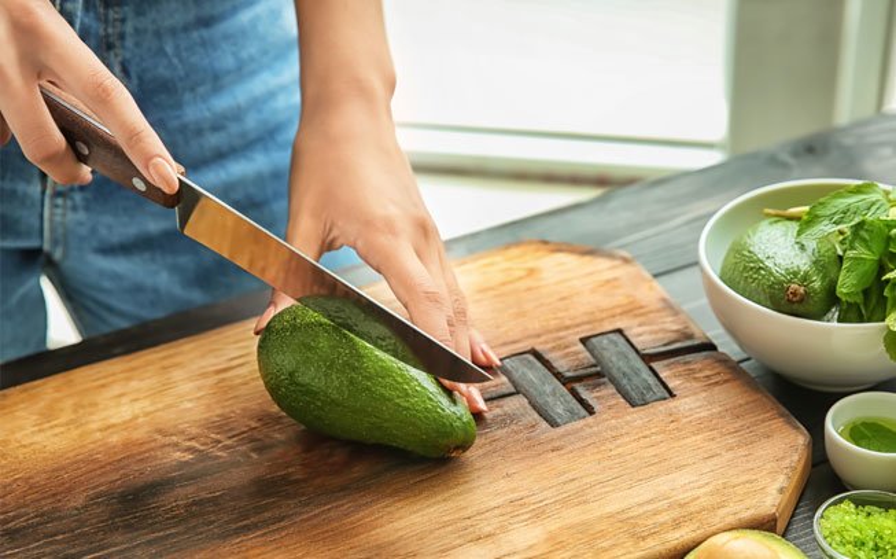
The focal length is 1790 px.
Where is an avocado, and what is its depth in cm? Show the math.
Pixel: (357, 382)
Opposite edges: (266, 330), (472, 442)
Span in the image = √((472 - 266)² + (442 - 330)²) = 234 px
True span ≈ 11.3 cm
Distance = focal length × true span / span in the image = 1790 × 11.3 / 234 = 86.4 cm
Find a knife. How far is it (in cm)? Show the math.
Pixel: (243, 238)
Opposite edges: (41, 89), (490, 378)
Span in the image = √((490 - 41)² + (378 - 89)²) = 534 px
True span ≈ 25.5 cm
Distance = focal length × true span / span in the image = 1790 × 25.5 / 534 = 85.5 cm
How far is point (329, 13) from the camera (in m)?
0.98
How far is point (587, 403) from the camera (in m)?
0.91
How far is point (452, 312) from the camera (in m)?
0.90
